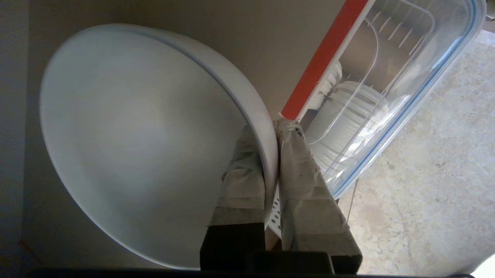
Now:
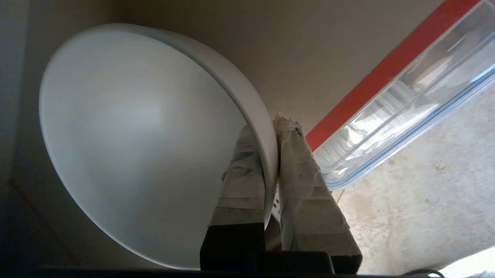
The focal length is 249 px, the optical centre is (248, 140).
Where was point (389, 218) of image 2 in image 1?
[404, 224]
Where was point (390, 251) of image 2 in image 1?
[414, 260]
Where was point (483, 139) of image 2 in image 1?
[474, 129]
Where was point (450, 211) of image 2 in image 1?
[463, 206]
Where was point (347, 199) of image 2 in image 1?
[357, 211]
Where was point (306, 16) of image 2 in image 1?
[246, 42]
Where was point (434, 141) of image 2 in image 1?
[427, 138]
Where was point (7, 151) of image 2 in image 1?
[16, 210]
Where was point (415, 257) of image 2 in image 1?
[442, 263]
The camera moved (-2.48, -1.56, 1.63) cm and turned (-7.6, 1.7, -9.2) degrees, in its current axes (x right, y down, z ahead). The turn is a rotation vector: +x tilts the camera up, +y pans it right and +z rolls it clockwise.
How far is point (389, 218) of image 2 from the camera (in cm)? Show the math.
Same point in image 1: (404, 224)
Lens distortion: small
Corrected for the turn = (404, 224) rotated by (7.6, -1.7, 9.2) degrees = (376, 209)
Disparity in x = 376 - 389 = -13 px
Pixels from centre = 376 - 248 = 128 px
Depth = (focal length × move right - pixels from centre × move ahead) / disparity = (249 × (-2.48) - 128 × 1.63) / (-13) = (-617.52 - 208.64) / (-13) = -826.16 / (-13) = 63.6 cm
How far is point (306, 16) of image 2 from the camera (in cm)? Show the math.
Same point in image 1: (246, 42)
Lens distortion: small
Corrected for the turn = (246, 42) rotated by (7.6, -1.7, 9.2) degrees = (258, 2)
Disparity in x = 258 - 306 = -48 px
Pixels from centre = 258 - 248 = 10 px
Depth = (focal length × move right - pixels from centre × move ahead) / disparity = (249 × (-2.48) - 10 × 1.63) / (-48) = (-617.52 - 16.3) / (-48) = -633.82 / (-48) = 13.2 cm
